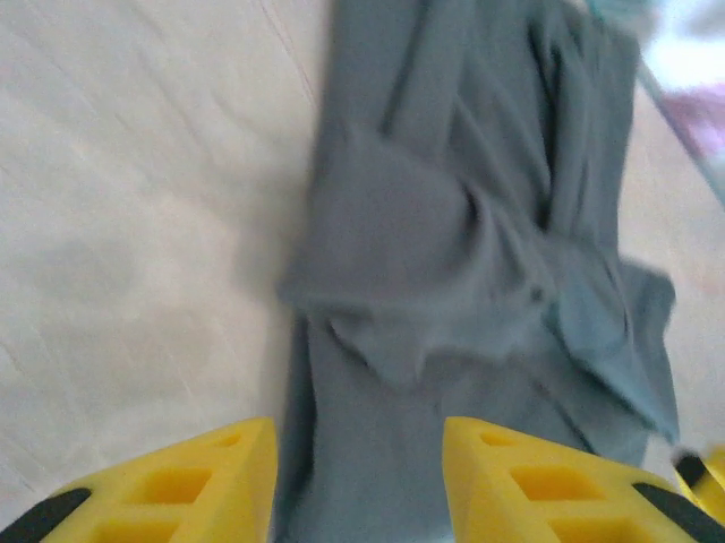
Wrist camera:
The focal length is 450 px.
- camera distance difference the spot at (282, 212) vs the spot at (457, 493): 11.8 cm
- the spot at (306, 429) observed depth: 20.0 cm
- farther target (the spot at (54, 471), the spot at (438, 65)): the spot at (438, 65)
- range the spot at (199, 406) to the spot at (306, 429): 4.8 cm
